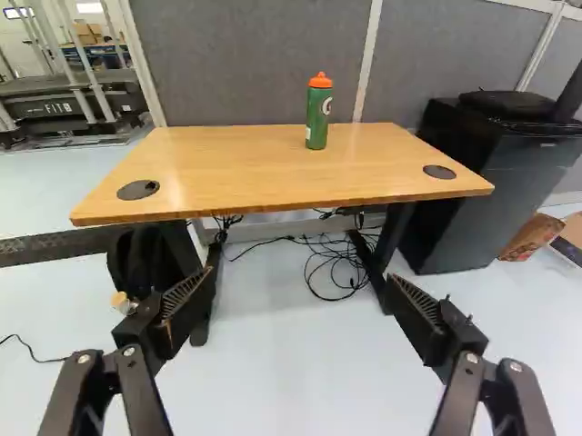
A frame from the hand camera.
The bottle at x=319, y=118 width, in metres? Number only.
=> 0.069
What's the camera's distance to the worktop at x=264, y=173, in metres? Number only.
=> 0.591
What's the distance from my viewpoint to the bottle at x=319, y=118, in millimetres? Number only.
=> 669
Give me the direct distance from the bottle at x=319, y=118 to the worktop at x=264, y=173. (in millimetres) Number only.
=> 261
